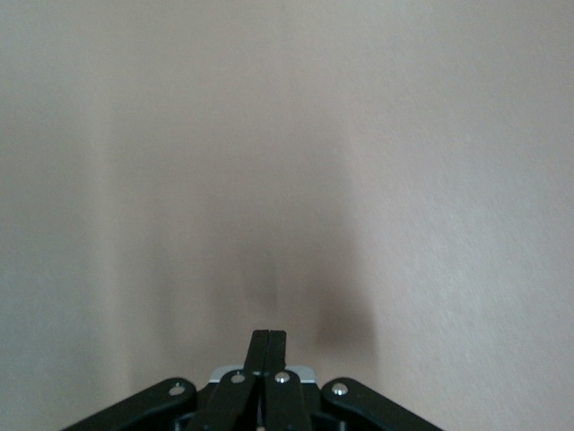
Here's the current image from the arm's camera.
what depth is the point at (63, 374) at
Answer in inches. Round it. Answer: around 7 inches
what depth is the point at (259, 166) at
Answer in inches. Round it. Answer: around 7 inches
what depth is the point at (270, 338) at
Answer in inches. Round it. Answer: around 6 inches
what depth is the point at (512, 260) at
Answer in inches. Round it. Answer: around 6 inches
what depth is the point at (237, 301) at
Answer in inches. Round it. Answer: around 7 inches
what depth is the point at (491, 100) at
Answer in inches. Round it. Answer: around 6 inches
